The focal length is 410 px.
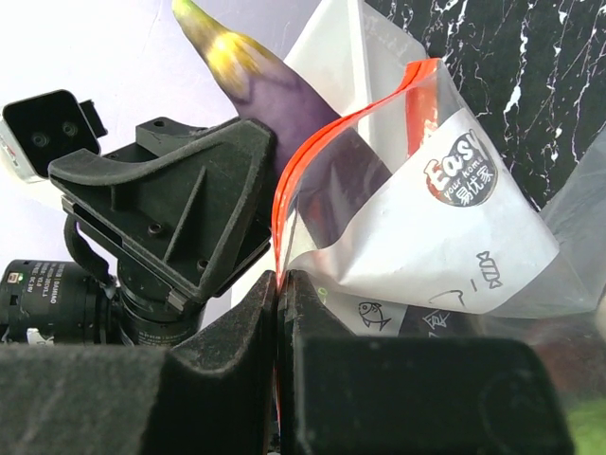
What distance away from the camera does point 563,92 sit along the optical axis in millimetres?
365

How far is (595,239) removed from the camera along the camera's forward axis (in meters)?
0.314

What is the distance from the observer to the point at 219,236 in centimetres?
17.7

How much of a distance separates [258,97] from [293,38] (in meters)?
0.662

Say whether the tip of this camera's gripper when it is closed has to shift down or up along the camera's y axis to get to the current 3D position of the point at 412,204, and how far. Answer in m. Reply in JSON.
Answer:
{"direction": "up", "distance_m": 0.027}

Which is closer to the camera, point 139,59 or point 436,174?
point 436,174

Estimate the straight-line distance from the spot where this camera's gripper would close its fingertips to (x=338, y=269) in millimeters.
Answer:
22

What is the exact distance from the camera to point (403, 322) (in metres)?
0.158

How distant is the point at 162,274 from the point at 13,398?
0.162 m

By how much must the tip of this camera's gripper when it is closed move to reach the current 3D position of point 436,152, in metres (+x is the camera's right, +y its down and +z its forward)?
(0.057, -0.047, 0.003)

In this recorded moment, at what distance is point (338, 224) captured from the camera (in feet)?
0.463

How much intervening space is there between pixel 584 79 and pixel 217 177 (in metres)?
0.350

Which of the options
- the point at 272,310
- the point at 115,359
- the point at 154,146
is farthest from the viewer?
the point at 154,146

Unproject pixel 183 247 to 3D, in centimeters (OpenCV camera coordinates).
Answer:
(-5.3, 0.9, 18.2)

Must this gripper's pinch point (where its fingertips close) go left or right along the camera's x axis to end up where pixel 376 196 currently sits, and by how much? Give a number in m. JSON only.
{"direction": "right", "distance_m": 0.034}

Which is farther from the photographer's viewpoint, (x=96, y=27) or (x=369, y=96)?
(x=96, y=27)

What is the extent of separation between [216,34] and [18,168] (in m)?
0.150

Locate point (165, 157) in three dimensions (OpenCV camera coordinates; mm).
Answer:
(-58, -29, 173)

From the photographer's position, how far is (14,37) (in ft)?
1.863

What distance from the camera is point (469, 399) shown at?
31 millimetres

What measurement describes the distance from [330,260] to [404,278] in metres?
0.027

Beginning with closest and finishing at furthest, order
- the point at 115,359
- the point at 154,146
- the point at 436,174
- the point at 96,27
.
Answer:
the point at 115,359
the point at 436,174
the point at 154,146
the point at 96,27

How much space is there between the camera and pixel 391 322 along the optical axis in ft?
0.511

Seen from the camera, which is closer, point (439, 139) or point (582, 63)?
point (439, 139)

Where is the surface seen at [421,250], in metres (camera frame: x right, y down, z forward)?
(0.042, 0.008, 0.144)

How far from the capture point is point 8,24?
0.562 meters

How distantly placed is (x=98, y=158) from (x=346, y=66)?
46.7 cm
